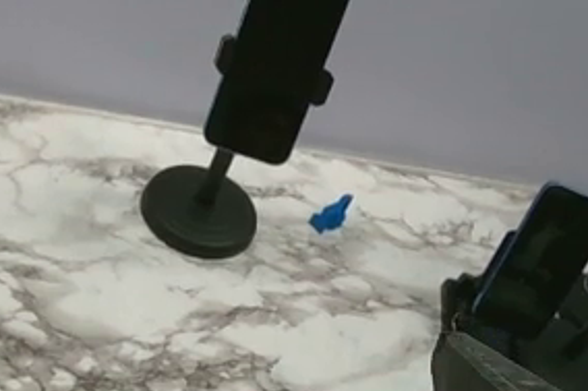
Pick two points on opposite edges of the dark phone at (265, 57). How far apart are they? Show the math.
True size ≈ 7.3 cm
Endpoints: (232, 46), (324, 77)
Size in pixels = √((324 - 232)² + (77 - 46)²) = 97 px
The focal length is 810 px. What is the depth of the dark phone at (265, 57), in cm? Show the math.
Depth = focal length · true size / size in pixels = 810 · 7.3 / 97 = 61.0 cm
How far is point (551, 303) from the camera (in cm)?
73.3
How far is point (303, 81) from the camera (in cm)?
60.4
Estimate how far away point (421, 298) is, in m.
0.805
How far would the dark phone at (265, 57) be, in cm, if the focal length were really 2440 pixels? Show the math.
Depth = focal length · true size / size in pixels = 2440 · 7.3 / 97 = 183.6 cm
